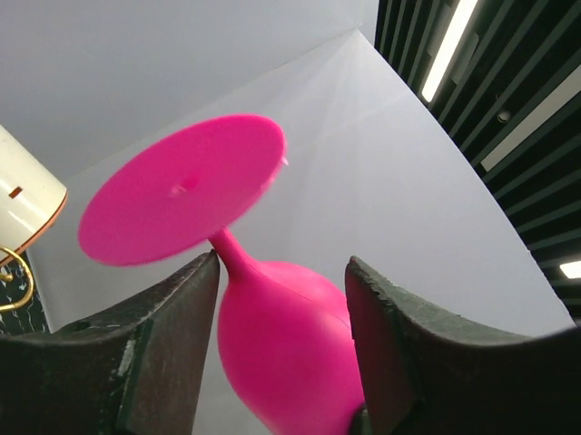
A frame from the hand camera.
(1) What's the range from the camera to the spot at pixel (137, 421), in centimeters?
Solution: 7.4
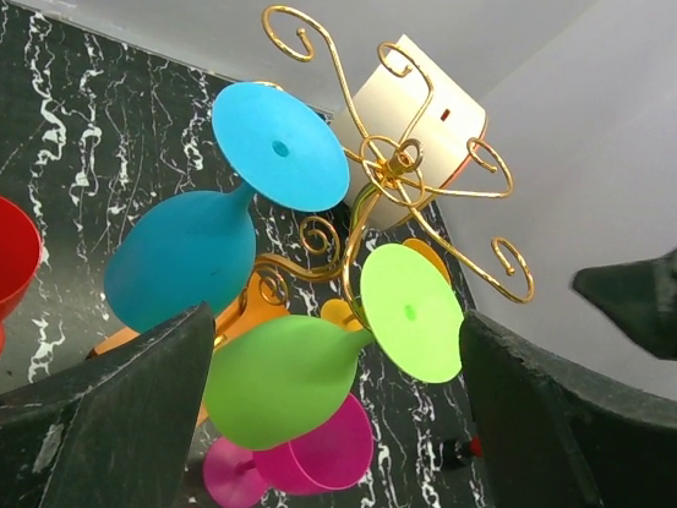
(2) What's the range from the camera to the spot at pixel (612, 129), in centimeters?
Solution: 78.5
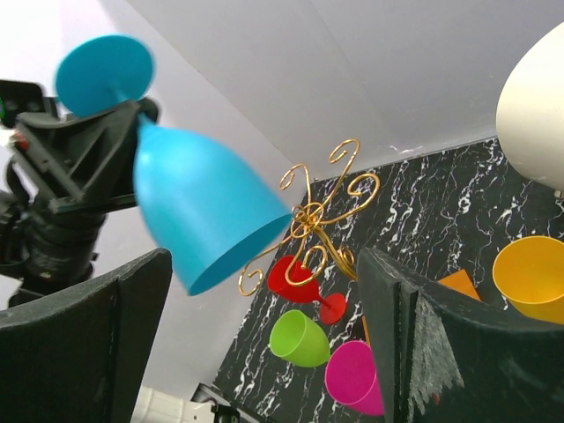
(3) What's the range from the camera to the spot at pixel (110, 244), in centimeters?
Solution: 83.6
